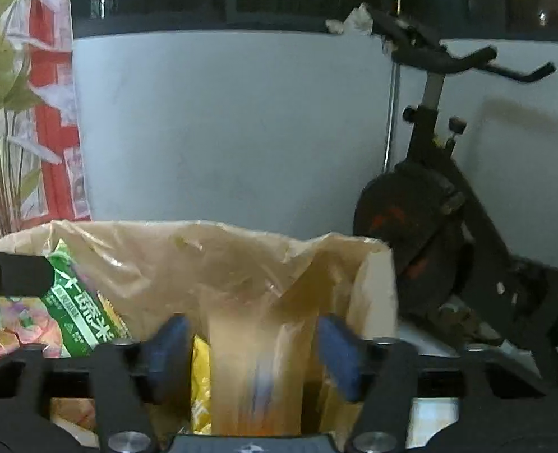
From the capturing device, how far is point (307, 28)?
4.462 feet

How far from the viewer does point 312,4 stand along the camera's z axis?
142.1 cm

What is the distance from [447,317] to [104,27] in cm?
142.1

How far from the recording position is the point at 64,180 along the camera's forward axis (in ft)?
2.450

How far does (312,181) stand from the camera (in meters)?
1.456

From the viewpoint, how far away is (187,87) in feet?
3.749

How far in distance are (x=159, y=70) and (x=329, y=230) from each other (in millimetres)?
835

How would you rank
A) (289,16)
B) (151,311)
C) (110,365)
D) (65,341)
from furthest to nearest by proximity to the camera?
(289,16) → (151,311) → (65,341) → (110,365)

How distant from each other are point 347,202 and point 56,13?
3.900ft

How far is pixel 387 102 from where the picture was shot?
1.537 m

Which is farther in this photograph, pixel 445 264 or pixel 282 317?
pixel 445 264

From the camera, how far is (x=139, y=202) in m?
1.156

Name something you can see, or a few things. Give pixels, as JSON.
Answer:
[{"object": "snack bar", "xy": [256, 371]}]

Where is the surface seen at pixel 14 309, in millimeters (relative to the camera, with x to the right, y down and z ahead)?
(-176, 57, 234)

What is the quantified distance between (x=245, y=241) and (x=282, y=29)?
120.8cm

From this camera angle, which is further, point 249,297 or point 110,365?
point 249,297

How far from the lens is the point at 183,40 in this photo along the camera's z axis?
43.19 inches

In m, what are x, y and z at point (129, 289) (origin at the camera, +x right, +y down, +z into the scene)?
(-0.124, 0.053, 0.330)
